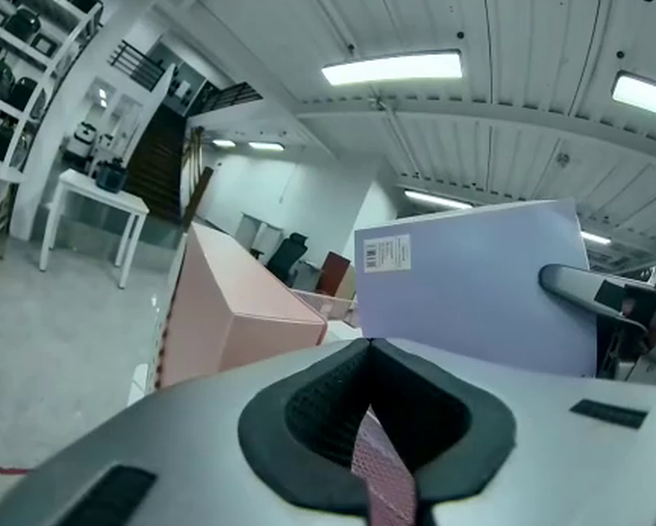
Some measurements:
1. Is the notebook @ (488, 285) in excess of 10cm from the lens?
yes
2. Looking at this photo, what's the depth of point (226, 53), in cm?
195.8
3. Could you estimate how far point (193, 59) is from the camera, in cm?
505.4
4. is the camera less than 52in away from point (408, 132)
no
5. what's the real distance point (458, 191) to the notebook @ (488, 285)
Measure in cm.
392.7
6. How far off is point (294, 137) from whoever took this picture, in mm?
4157
